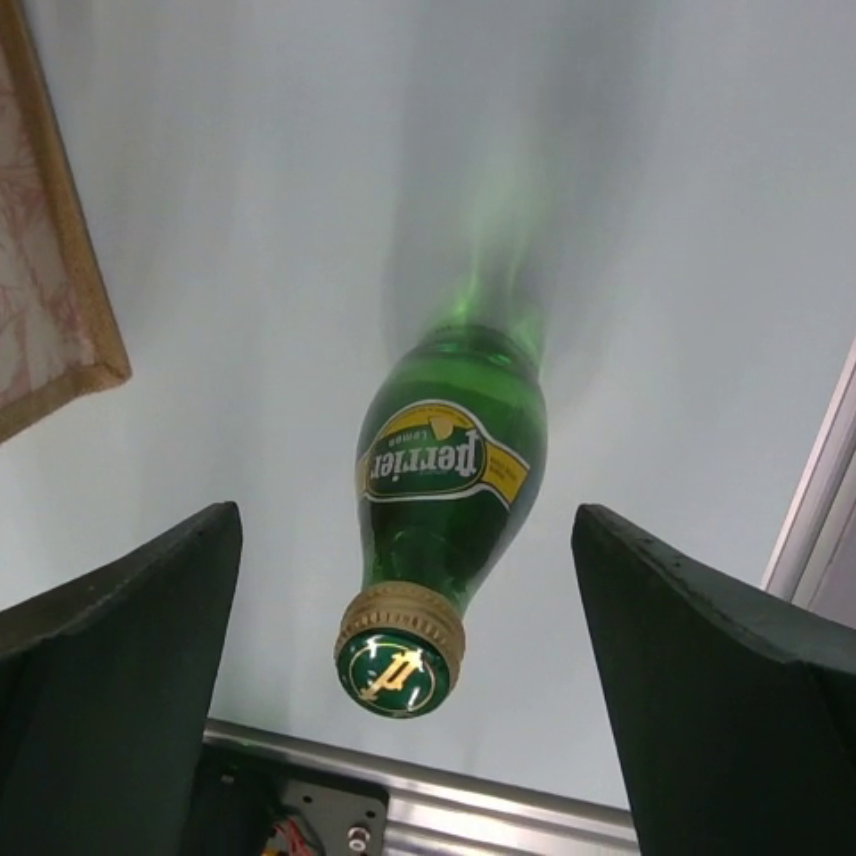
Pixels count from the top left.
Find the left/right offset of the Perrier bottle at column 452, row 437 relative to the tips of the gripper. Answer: right by 1.3 centimeters
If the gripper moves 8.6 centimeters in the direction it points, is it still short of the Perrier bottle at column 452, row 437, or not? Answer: no
